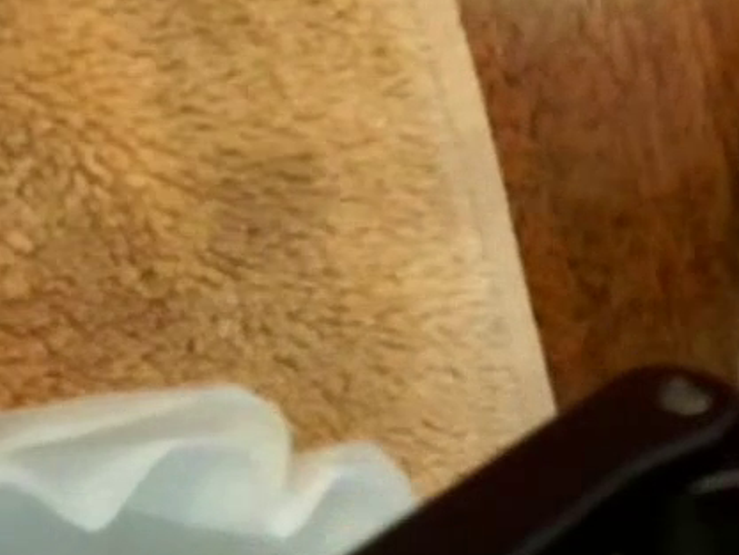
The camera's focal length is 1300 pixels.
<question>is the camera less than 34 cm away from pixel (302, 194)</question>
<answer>yes</answer>
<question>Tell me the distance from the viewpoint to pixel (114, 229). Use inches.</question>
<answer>7.2 in</answer>
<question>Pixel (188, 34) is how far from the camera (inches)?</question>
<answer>7.1 in</answer>
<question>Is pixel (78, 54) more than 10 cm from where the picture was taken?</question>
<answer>yes</answer>
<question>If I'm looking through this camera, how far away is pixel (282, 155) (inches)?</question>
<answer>7.2 in</answer>
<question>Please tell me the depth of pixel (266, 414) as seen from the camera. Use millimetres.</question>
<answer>139 mm</answer>
